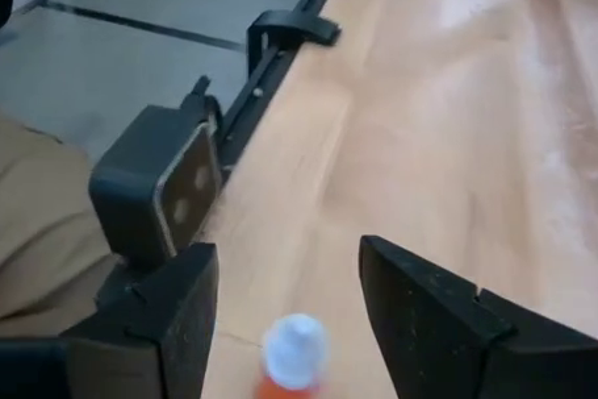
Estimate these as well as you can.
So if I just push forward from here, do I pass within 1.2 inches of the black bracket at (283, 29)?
No
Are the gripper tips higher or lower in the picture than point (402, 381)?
Higher
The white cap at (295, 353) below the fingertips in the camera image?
Yes
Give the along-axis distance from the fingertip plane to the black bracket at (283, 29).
22.2 centimeters
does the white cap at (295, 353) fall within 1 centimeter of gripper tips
No
